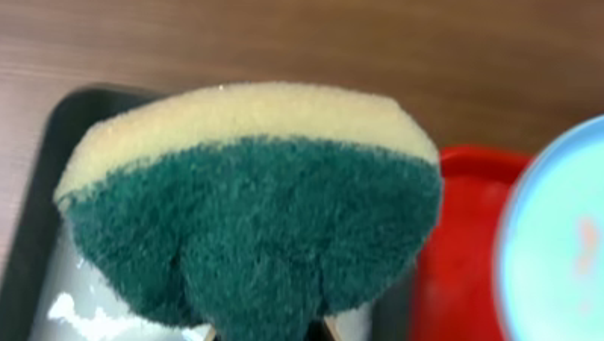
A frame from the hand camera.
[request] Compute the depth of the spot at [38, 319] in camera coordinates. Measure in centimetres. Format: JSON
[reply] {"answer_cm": 24.0}
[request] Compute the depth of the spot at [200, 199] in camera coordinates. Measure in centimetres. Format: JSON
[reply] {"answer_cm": 6.7}
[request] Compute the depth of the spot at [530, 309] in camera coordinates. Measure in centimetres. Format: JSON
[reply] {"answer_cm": 27.5}
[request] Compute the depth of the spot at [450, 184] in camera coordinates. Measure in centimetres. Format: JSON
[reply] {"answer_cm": 29.6}
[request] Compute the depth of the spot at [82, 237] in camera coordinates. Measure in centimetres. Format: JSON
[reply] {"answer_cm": 6.7}
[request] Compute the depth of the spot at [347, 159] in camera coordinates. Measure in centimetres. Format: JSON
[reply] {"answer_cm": 6.7}
